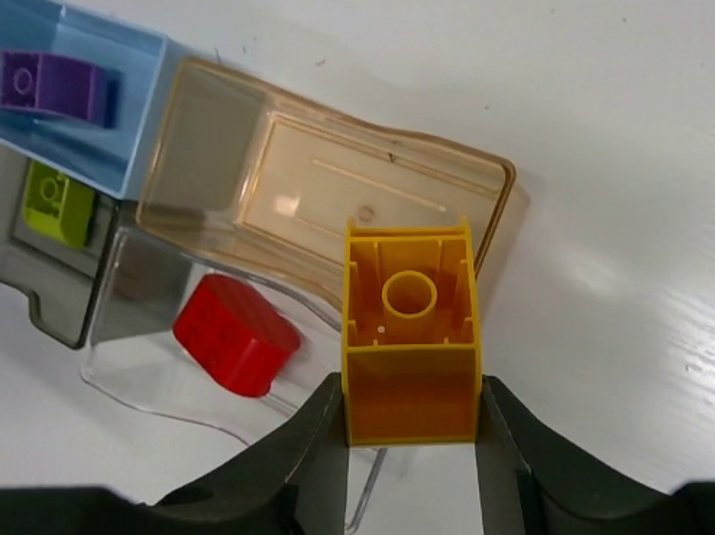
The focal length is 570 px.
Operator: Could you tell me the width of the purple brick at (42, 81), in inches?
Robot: 1.3
